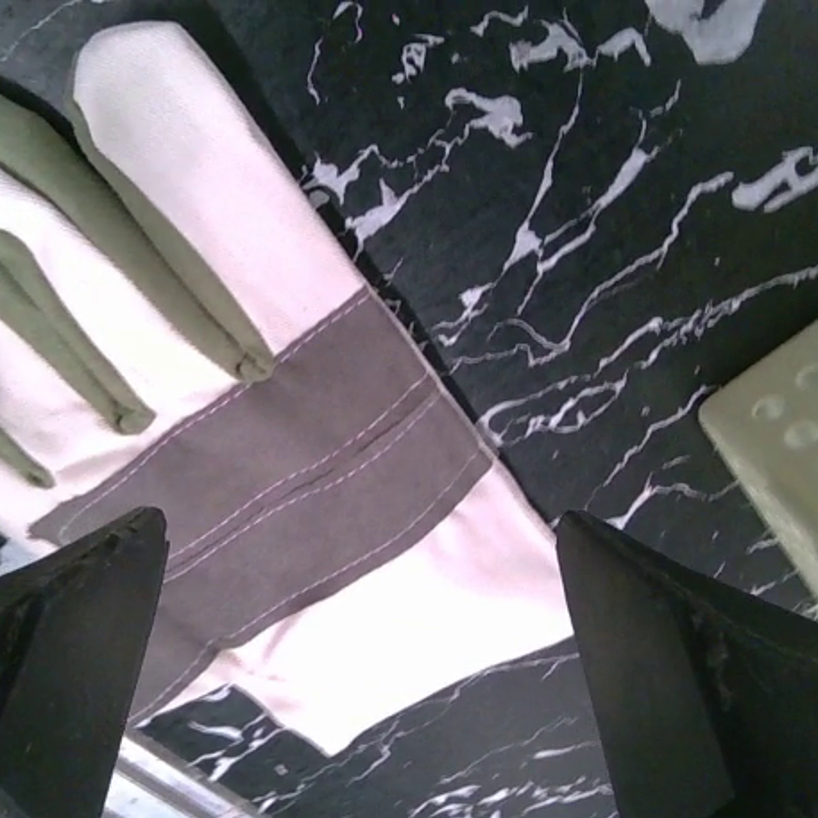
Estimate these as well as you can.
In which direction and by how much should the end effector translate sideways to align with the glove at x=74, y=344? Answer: Left: 7.7 centimetres.
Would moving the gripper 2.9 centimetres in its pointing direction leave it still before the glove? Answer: Yes.
